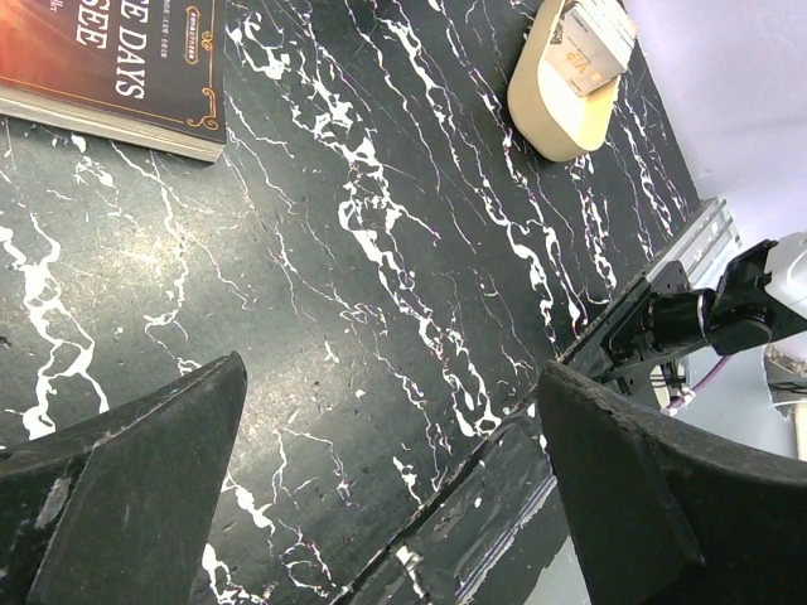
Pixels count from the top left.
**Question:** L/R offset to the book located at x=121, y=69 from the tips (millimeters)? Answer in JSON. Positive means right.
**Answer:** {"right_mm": -145}

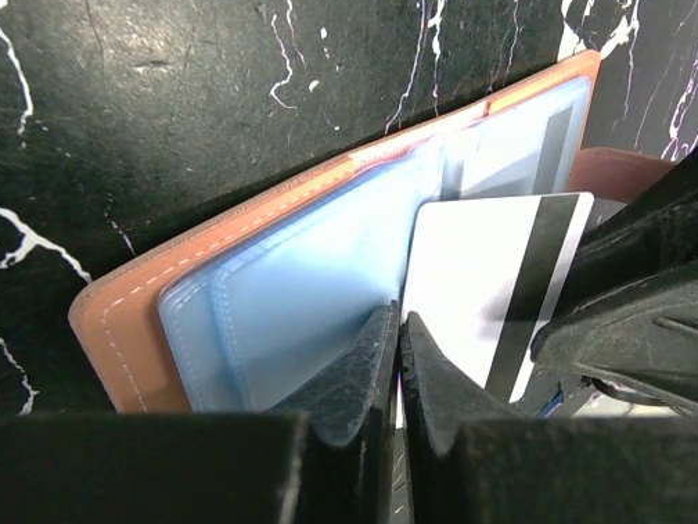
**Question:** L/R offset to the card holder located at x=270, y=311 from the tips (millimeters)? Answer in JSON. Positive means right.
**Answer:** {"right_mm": -24}

